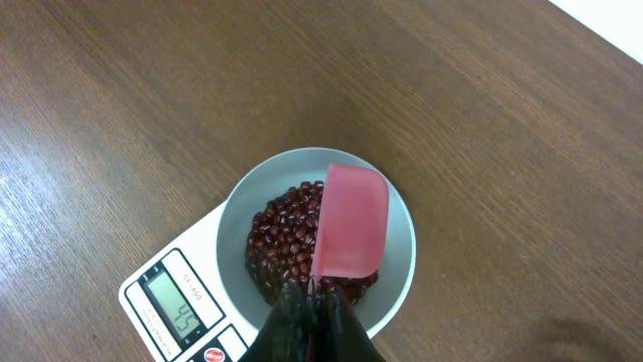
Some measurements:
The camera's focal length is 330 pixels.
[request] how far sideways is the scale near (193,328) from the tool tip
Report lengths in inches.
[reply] left by 4
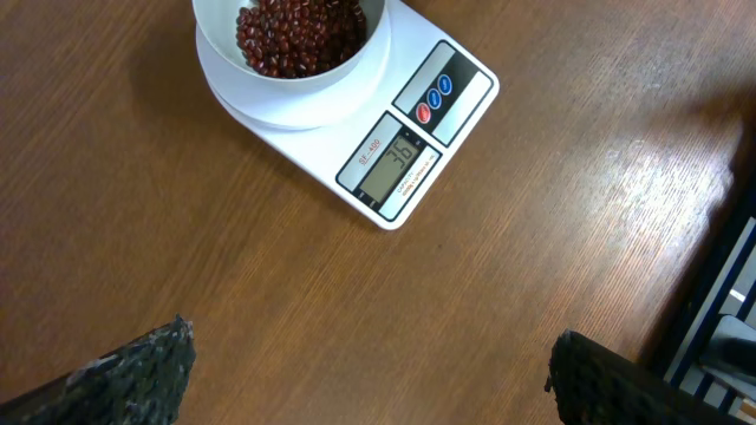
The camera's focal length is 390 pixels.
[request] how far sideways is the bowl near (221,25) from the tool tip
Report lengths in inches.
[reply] left by 4
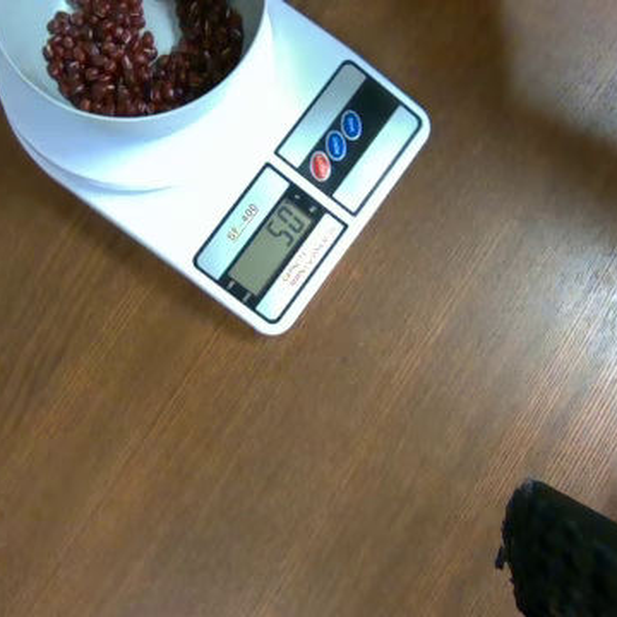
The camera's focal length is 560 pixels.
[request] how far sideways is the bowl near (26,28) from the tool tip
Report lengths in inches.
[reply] left by 4
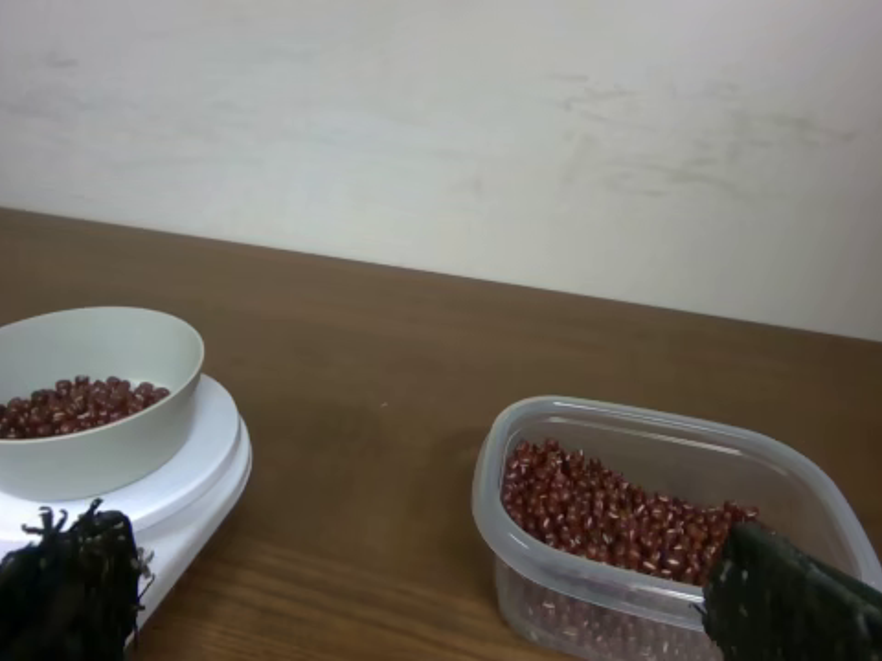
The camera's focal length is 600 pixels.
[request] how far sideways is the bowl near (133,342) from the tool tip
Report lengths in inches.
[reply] left by 7
